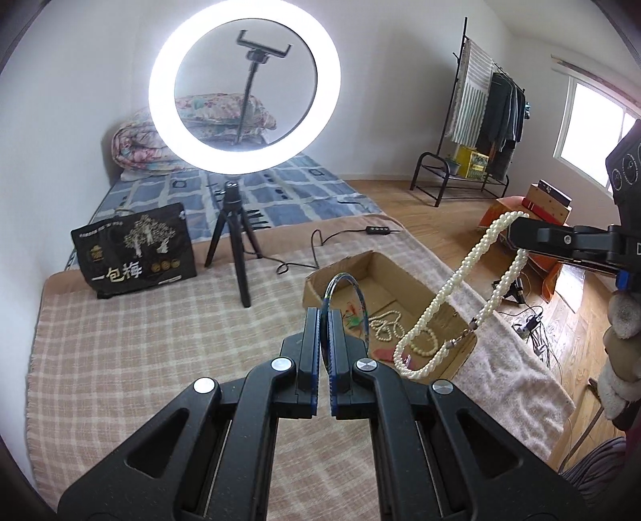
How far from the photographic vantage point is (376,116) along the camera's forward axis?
65.93 inches

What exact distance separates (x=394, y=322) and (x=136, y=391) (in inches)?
16.65

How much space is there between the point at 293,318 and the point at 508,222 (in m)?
0.34

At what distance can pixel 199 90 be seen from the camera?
3.448 feet

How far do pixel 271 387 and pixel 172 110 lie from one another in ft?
1.04

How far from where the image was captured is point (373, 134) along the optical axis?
5.794 ft

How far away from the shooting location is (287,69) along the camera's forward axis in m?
1.15

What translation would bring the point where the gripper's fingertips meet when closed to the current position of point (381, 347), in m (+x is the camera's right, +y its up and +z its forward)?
(0.093, -0.113, 0.227)

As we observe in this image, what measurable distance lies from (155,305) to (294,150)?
34.8cm

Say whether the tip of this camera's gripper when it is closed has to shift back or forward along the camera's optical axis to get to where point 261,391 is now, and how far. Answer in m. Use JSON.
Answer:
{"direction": "back", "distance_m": 0.066}

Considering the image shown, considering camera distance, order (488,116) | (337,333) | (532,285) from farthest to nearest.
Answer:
(488,116), (532,285), (337,333)

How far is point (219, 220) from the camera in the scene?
0.39 m

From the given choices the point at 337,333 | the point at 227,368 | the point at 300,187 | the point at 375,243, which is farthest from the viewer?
the point at 300,187

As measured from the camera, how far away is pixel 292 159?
1.18 m

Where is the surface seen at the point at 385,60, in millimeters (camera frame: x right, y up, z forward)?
(468, 1425, 1378)

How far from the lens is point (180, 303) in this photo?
14.55 inches

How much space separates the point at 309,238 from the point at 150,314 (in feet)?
1.27

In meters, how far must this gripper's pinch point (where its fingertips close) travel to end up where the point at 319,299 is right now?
0.22

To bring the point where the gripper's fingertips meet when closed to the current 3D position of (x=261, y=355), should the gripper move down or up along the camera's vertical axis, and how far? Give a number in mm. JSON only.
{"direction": "down", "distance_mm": 112}

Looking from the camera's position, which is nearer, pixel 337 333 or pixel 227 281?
pixel 337 333

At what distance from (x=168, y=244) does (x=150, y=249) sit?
0.123ft

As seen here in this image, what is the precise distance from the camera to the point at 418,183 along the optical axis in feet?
7.04

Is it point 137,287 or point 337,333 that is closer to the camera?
point 337,333

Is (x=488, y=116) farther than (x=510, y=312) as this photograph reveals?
Yes

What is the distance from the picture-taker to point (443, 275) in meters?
0.53

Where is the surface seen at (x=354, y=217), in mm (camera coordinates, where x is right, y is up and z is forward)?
(94, 102, 706)

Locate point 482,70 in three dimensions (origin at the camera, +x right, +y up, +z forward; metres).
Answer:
(1.351, 1.532, 1.299)
